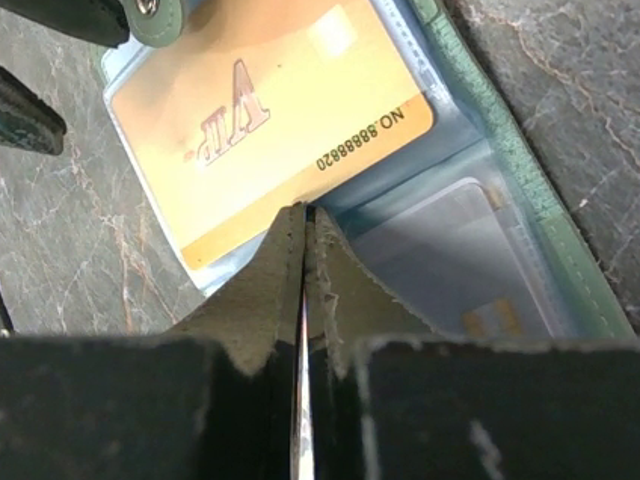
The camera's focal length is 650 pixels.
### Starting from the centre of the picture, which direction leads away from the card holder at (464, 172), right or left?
left

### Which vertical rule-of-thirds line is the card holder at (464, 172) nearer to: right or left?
right

